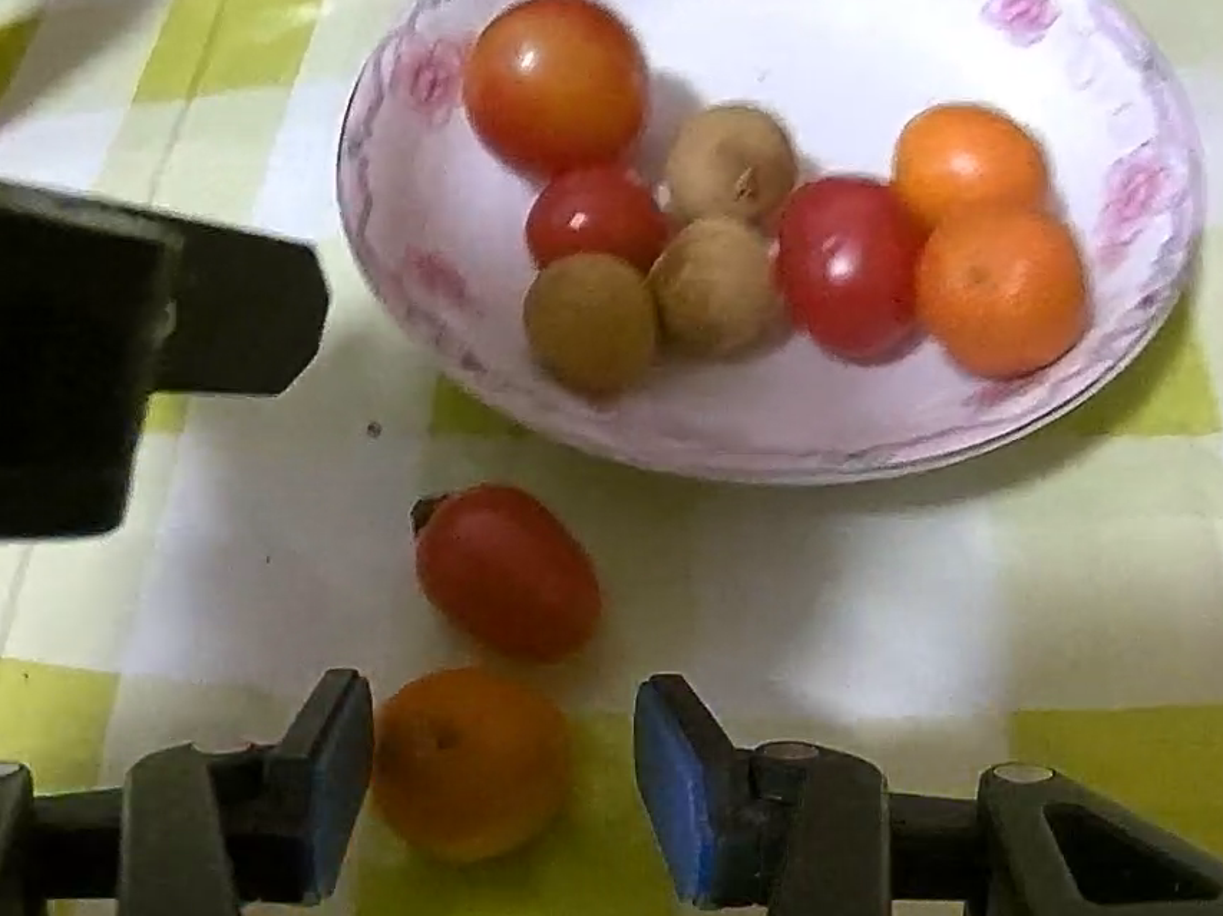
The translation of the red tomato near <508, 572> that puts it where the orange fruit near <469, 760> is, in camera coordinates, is 0.6 cm left, 2.1 cm down and 3.9 cm back.
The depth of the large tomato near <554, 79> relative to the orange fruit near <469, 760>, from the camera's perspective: farther.
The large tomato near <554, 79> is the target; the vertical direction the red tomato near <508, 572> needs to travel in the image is up.
